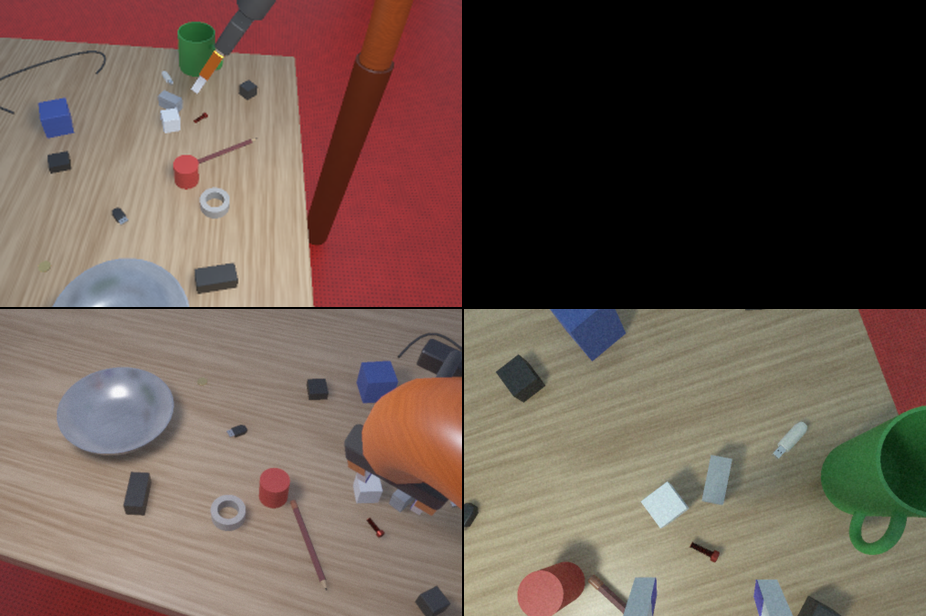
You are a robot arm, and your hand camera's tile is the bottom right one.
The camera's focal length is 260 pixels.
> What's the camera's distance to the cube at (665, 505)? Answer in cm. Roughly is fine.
approx. 25 cm
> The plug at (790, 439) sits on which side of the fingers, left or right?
right
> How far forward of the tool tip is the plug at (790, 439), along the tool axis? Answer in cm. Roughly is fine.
approx. 14 cm
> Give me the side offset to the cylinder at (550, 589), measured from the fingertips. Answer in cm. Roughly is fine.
left: 14 cm
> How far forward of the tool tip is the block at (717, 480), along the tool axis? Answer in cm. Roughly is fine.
approx. 11 cm
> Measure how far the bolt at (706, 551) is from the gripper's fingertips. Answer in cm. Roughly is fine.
approx. 10 cm
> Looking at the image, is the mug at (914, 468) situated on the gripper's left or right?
right
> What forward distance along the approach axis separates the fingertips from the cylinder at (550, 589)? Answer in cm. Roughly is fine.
approx. 6 cm
